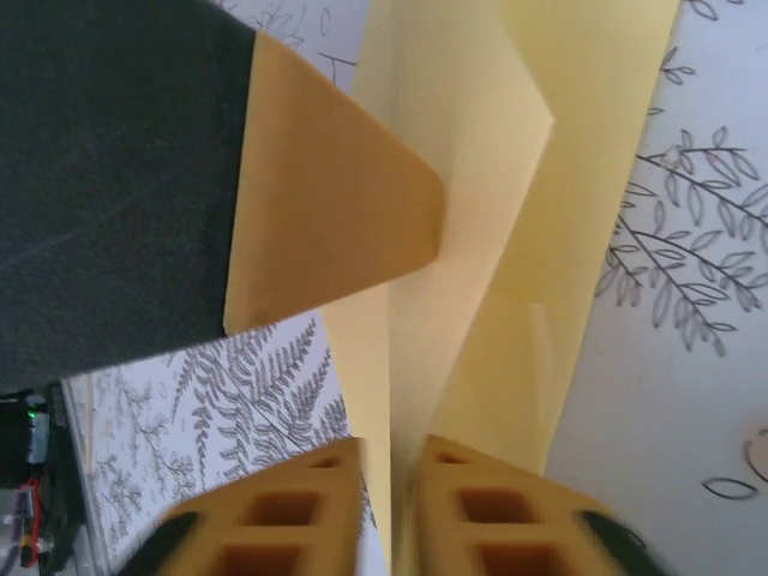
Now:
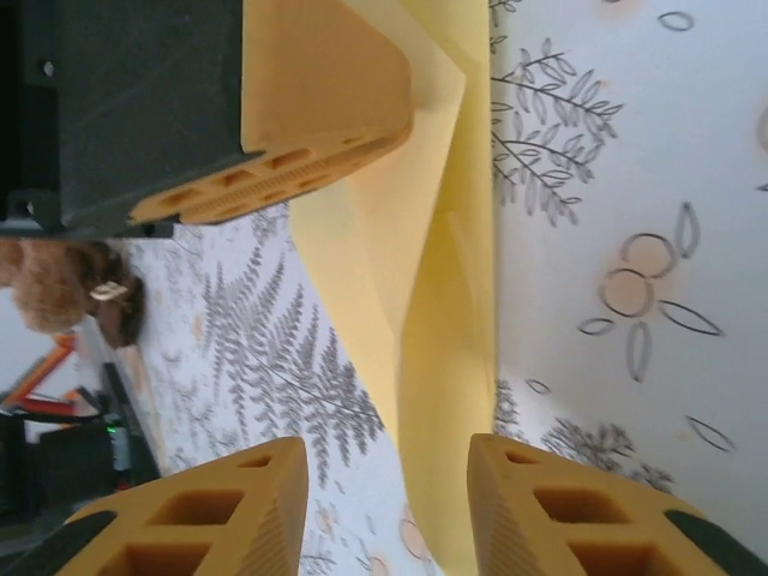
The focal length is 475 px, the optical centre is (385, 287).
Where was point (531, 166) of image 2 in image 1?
[668, 270]
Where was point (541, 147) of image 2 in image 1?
[689, 252]
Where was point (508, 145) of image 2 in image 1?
[639, 237]
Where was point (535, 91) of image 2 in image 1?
[693, 184]
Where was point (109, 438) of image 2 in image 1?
[29, 424]
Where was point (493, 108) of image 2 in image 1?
[629, 190]
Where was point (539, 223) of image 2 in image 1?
[668, 341]
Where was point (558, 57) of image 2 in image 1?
[735, 152]
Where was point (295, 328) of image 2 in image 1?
[296, 367]
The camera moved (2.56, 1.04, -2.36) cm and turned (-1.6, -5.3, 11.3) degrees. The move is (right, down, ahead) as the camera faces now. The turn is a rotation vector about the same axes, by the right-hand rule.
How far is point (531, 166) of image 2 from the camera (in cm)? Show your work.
Match in image 1: (668, 270)
Lens distortion: small
Without the rotation = (668, 270) rotated by (1.6, 5.3, -11.3) degrees = (721, 192)
Shift in x = 721 - 531 = 190 px
Pixels from centre = 721 - 385 = 336 px
Depth = (focal length × move right - pixels from centre × move ahead) / shift = (475 × 2.56 - 336 × (-2.36)) / 190 = (1216 - (-792.96)) / 190 = 2008.96 / 190 = 10.6 cm
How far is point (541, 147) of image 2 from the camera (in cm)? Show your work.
Match in image 1: (689, 252)
Lens distortion: small
Without the rotation = (689, 252) rotated by (1.6, 5.3, -11.3) degrees = (741, 168)
Shift in x = 741 - 541 = 200 px
Pixels from centre = 741 - 385 = 356 px
Depth = (focal length × move right - pixels from centre × move ahead) / shift = (475 × 2.56 - 356 × (-2.36)) / 200 = (1216 - (-840.16)) / 200 = 2056.16 / 200 = 10.3 cm
